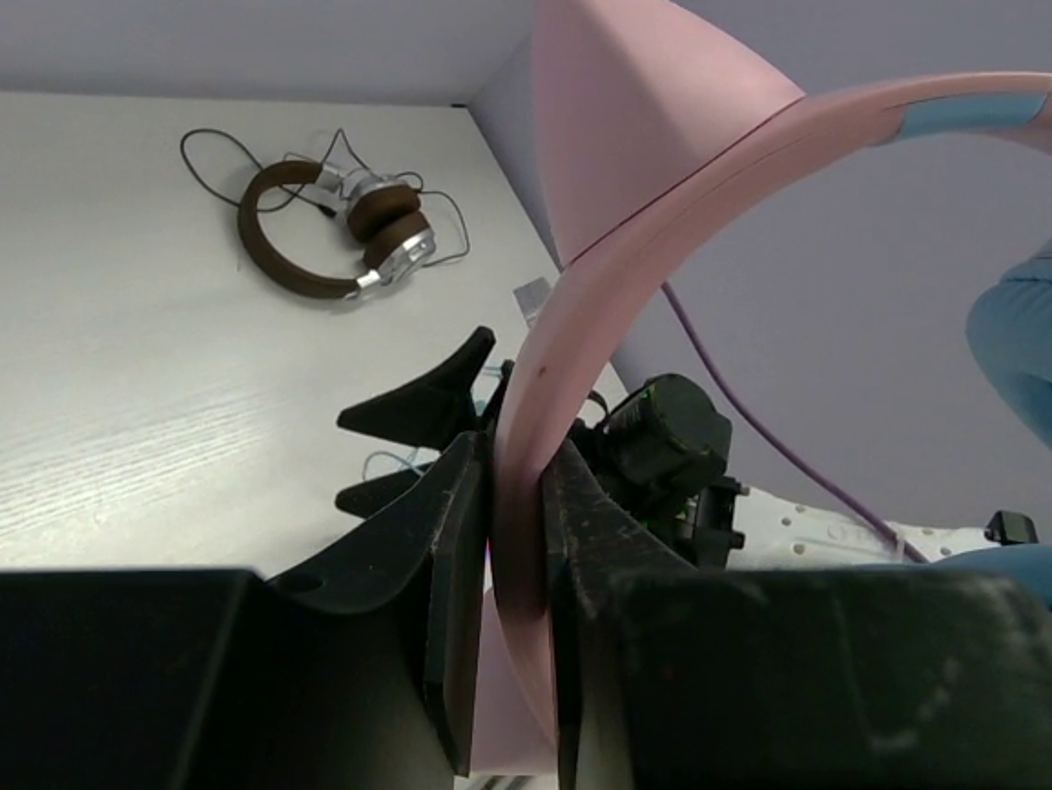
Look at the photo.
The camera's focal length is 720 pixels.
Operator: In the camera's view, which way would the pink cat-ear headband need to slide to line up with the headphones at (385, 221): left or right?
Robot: left
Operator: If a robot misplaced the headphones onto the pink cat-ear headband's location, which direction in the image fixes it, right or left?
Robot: left
